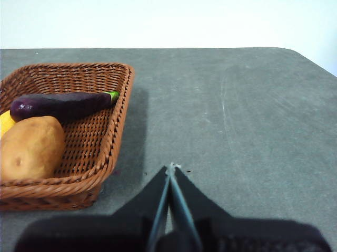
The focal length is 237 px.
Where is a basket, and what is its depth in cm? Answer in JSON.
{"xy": [113, 138], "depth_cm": 24.5}
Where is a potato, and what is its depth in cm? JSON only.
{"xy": [31, 149], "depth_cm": 22.8}
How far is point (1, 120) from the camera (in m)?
0.276
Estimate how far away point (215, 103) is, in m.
0.441
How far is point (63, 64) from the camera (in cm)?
41.2
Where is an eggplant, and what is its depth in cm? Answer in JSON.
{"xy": [63, 105], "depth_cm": 31.0}
